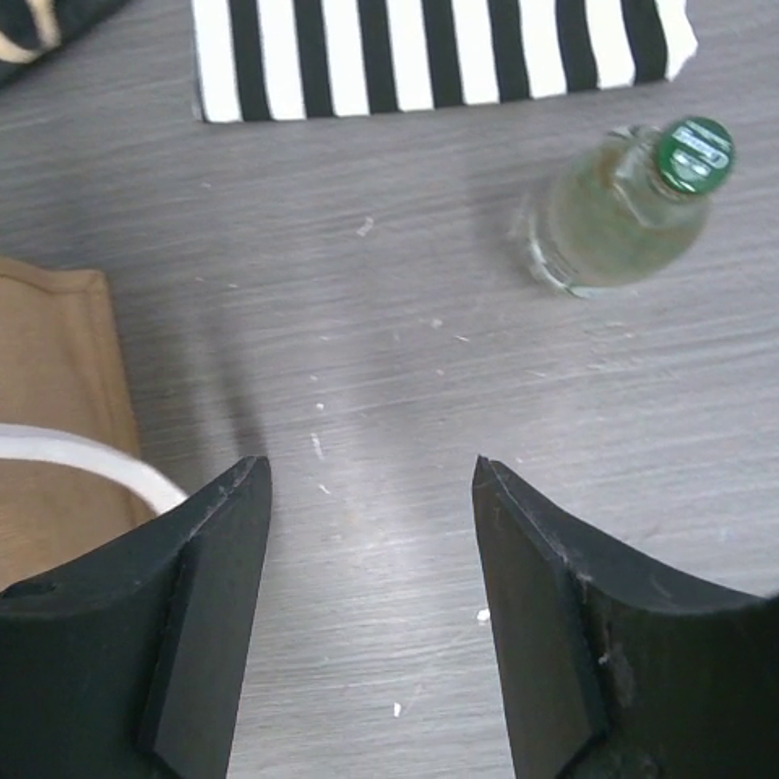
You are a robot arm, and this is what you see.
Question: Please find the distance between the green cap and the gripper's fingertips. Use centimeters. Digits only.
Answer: 16

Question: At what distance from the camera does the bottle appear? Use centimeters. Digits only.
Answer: 25

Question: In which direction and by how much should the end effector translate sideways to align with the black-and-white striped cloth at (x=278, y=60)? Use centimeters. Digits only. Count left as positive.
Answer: +6

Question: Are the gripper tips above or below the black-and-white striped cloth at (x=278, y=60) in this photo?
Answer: below

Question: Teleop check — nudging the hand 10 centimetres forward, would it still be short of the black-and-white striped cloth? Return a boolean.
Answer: true

